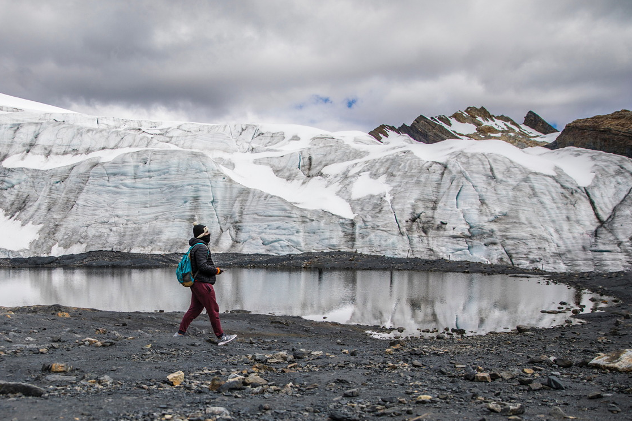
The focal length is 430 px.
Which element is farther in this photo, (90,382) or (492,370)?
(492,370)

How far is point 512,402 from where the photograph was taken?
3921mm

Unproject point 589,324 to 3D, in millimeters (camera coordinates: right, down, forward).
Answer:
(6341, 2642, 10060)

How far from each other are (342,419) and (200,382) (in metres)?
1.82

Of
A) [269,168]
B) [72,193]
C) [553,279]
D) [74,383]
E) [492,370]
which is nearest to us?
[74,383]

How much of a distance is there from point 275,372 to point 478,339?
18.0ft

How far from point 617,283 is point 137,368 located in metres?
21.1

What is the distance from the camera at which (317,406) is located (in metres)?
3.87

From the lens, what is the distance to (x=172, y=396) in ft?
13.3

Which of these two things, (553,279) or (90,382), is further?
(553,279)

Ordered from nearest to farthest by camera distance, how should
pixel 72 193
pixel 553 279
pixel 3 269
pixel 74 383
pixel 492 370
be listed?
pixel 74 383 < pixel 492 370 < pixel 553 279 < pixel 3 269 < pixel 72 193

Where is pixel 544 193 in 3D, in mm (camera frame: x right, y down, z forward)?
(17995, -1316, 34247)

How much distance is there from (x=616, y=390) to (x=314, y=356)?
3.77 meters

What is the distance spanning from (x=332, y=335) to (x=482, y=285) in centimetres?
1370

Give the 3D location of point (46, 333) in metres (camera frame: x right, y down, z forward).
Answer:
(-4.21, 1.91, 6.76)

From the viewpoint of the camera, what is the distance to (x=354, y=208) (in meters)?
36.8

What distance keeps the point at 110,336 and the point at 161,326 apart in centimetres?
232

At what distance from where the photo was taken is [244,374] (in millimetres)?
4964

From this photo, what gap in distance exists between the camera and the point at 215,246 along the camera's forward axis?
116 feet

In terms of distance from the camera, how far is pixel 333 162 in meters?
46.8

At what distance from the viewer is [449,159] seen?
38.4 meters

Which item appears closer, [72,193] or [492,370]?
[492,370]

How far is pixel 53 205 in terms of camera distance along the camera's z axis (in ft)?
119
